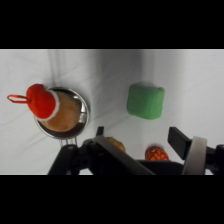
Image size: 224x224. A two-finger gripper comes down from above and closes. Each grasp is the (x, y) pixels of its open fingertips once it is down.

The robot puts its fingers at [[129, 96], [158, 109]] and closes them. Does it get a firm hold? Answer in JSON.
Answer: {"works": false, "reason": "slips"}

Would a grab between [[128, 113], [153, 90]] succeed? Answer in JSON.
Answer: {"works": false, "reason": "finger_hits_object"}

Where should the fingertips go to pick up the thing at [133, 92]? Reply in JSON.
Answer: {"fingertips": [[141, 118], [147, 85]]}

